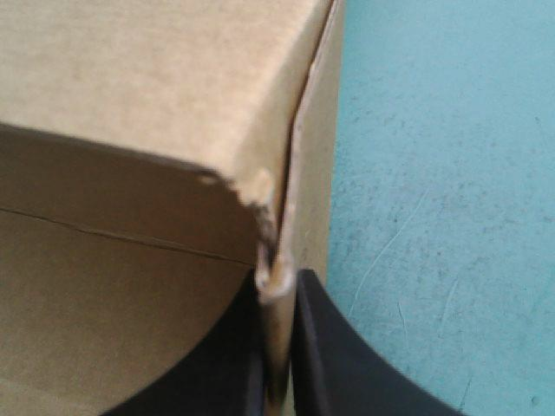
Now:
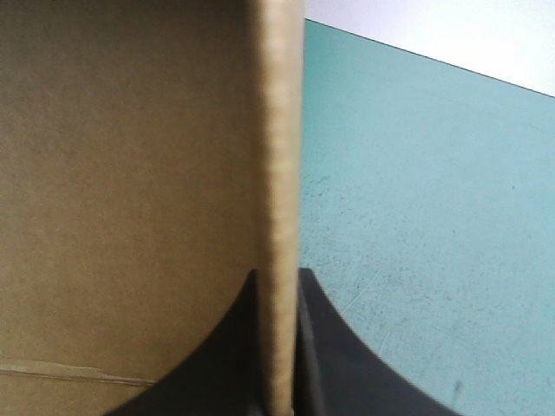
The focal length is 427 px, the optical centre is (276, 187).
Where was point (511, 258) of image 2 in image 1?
out of view
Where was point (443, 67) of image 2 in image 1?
out of view
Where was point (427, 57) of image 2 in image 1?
out of view
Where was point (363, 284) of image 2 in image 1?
[404, 215]
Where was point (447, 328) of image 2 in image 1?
[551, 264]
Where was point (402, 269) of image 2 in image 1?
[463, 184]
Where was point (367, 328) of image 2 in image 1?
[418, 280]
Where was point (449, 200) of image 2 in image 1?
[522, 76]
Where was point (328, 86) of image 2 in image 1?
out of view
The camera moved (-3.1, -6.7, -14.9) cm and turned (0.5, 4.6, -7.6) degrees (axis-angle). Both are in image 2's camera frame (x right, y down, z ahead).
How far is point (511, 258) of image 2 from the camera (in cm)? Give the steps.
In image 1: out of view, so can't triangulate
Estimated depth ≈ 43.6 cm
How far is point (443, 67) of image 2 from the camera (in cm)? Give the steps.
In image 1: out of view, so can't triangulate
Estimated depth ≈ 54.3 cm
